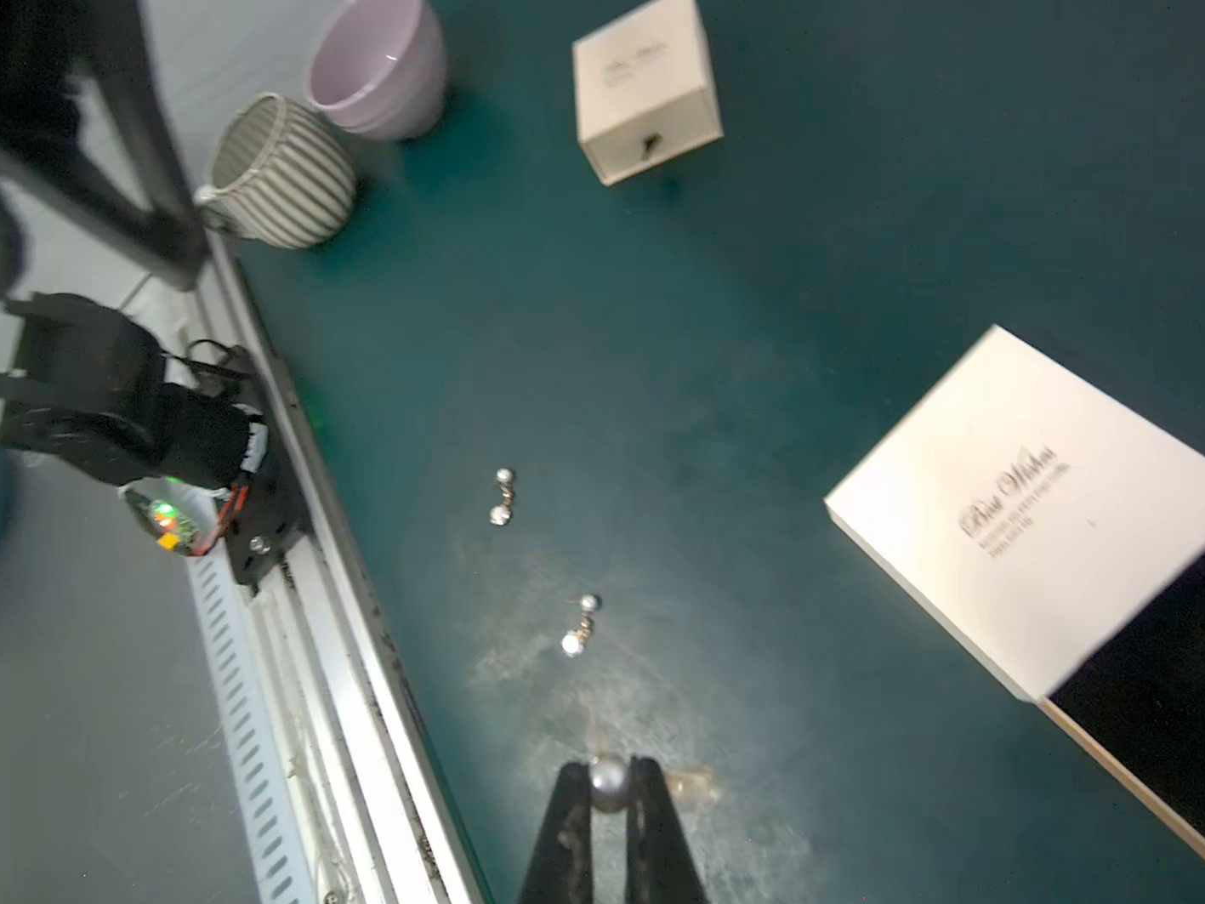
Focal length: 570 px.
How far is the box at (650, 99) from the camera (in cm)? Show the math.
Physical size: about 9.2 cm
Endpoints: (616, 20), (675, 155)
Size in the image = sqrt((675 - 616)^2 + (155 - 20)^2) = 147 px
Depth = focal length * physical size / size in the image = 570 * 9.2 / 147 = 35.7 cm
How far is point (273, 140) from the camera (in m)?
0.415
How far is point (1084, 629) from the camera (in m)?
0.190
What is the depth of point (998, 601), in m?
0.202
